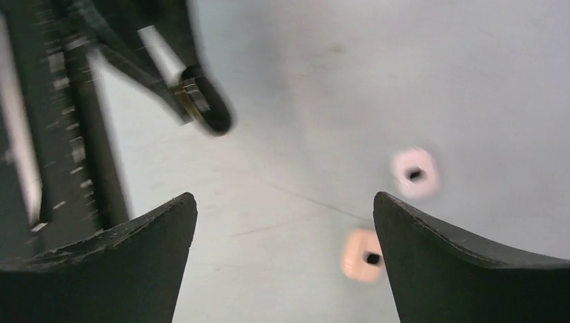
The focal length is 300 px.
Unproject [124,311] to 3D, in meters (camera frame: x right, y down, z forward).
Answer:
(-0.046, 0.043, 0.084)

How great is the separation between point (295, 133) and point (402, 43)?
0.170 metres

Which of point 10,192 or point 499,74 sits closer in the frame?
point 10,192

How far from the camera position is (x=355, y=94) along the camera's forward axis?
0.343 m

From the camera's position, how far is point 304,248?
32.3cm

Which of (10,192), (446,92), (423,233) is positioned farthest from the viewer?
(446,92)

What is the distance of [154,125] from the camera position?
0.321m

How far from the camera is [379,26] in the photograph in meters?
0.353

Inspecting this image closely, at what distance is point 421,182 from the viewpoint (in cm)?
31.6

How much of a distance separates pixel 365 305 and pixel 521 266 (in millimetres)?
302

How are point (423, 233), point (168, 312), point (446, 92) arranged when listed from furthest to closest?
point (446, 92) > point (168, 312) > point (423, 233)

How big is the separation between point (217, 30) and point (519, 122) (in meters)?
0.375

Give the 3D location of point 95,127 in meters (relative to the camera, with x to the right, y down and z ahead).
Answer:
(-0.202, -0.036, 0.316)

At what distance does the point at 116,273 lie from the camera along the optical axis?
8.0 cm

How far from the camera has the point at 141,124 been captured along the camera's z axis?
1.049 feet

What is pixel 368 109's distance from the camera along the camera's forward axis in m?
0.343

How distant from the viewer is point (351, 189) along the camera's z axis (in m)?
0.333

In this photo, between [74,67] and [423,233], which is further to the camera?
[74,67]

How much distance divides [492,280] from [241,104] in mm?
297

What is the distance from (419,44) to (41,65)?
16.71 inches

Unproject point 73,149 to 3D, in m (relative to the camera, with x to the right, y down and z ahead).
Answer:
(-0.222, -0.012, 0.310)

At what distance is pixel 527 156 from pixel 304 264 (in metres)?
0.296

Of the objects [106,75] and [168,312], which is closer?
[168,312]
